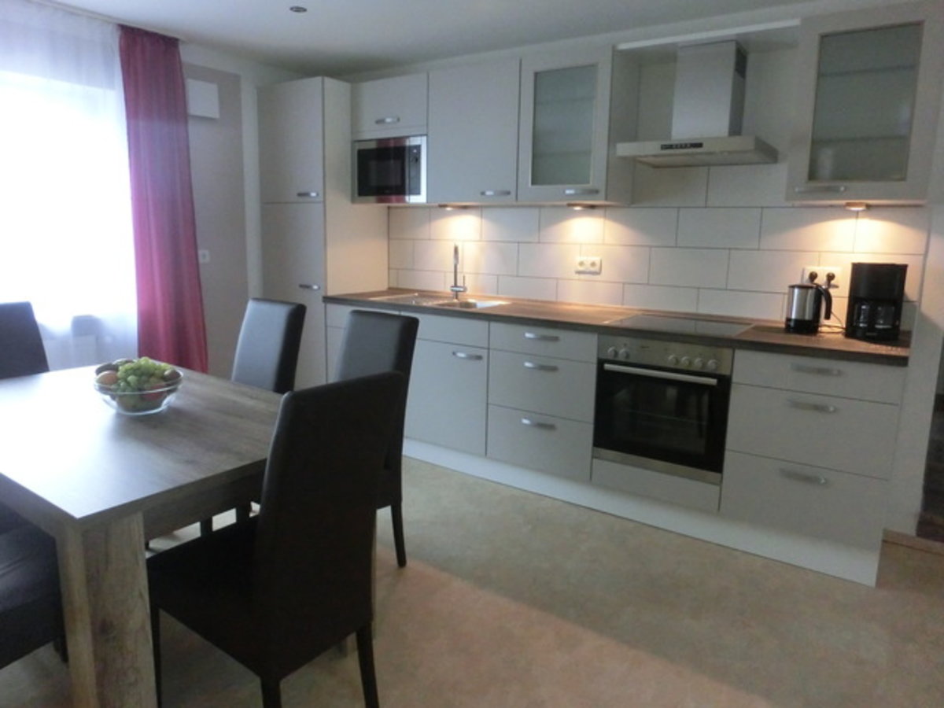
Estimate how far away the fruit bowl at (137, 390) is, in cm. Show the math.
Endpoints: (93, 383), (181, 383)
Real size ≈ 29.9 cm
Size in pixels = 181 - 93 = 88 px
Focal length ≈ 650 px
Distance = focal length * real size / size in pixels = 650 * 29.9 / 88 = 220.9 cm
